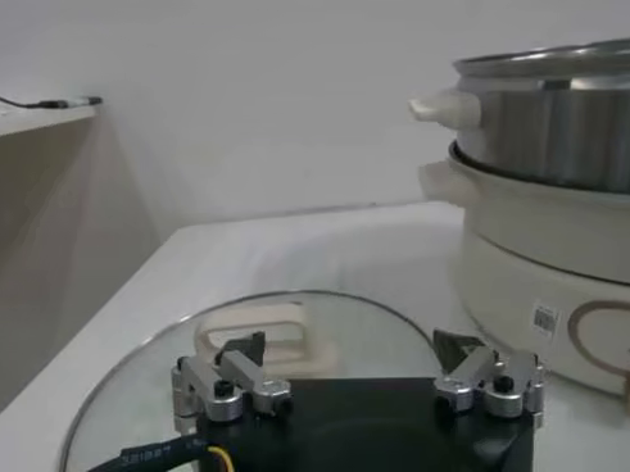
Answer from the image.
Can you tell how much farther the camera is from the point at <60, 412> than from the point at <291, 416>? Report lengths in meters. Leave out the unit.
0.182
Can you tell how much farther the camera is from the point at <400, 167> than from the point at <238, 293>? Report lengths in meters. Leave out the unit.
0.189
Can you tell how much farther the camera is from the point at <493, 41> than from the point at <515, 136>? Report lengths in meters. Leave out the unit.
0.334
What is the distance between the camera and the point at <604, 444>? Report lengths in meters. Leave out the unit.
0.244
